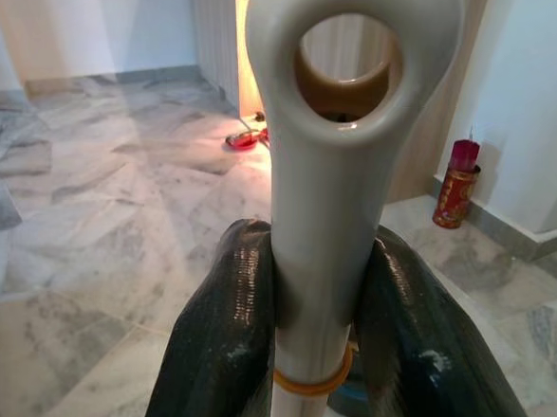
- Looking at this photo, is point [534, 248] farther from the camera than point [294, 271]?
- yep
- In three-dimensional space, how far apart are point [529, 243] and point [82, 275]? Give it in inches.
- approximately 53.6 in
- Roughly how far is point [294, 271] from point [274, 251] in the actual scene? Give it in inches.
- approximately 0.2 in
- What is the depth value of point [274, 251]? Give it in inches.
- approximately 3.0 in
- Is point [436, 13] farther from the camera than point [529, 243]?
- nope
